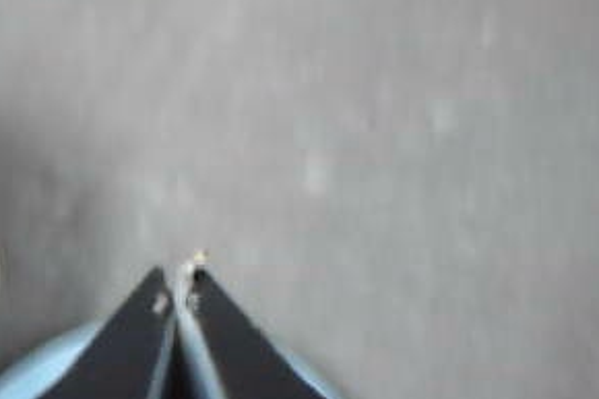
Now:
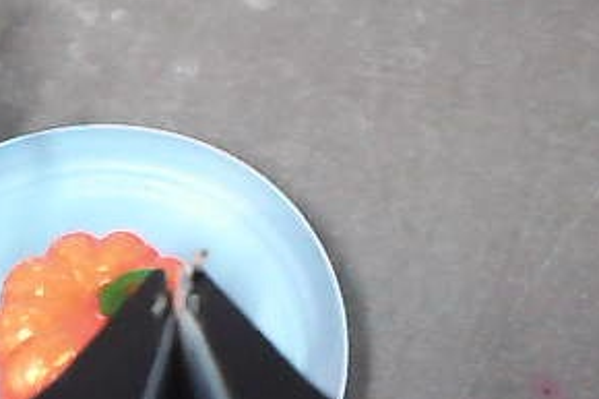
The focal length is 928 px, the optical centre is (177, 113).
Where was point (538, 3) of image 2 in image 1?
[584, 198]
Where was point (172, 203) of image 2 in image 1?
out of view
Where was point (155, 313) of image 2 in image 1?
on the gripper
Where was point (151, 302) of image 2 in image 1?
on the gripper
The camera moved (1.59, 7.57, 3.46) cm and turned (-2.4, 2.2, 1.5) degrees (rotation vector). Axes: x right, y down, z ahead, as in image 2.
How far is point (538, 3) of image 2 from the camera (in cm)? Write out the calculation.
Match in image 1: (584, 198)
Lens distortion: small
Without the rotation = (584, 198) rotated by (2.4, -2.2, -1.5) degrees = (543, 148)
Disparity in y = 148 - 3 = 145 px
Pixels from centre = 148 - 113 = 35 px
Depth = (focal length * move down - pixels from centre * move ahead) / disparity = (928 * 7.57 - 35 * 3.46) / 145 = (7024.96 - 121.1) / 145 = 6903.86 / 145 = 47.6 cm
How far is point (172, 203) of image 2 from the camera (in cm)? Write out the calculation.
Match in image 1: out of view, so can't triangulate
Depth ≈ 40.3 cm
